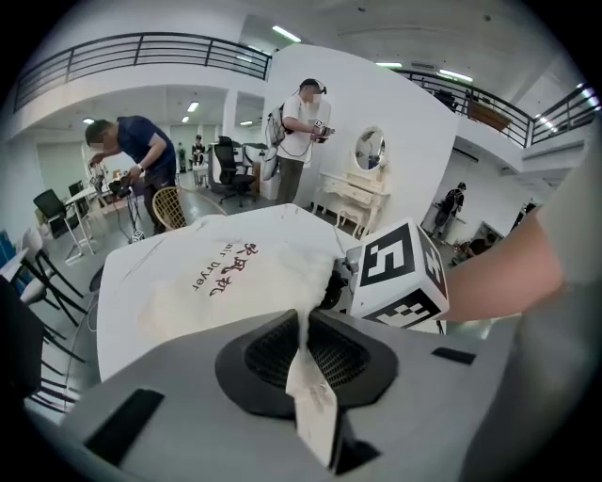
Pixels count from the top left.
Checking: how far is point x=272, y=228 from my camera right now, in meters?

Approximately 0.45 meters

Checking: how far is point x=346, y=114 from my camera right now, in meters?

Approximately 1.76 meters

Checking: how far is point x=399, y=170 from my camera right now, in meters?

Approximately 1.62 meters

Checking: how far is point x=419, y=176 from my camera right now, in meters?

Approximately 1.49 meters

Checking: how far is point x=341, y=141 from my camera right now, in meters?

Approximately 1.99 meters

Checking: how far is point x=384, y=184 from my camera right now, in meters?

Approximately 1.81 meters

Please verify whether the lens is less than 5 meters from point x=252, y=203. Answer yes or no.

Yes

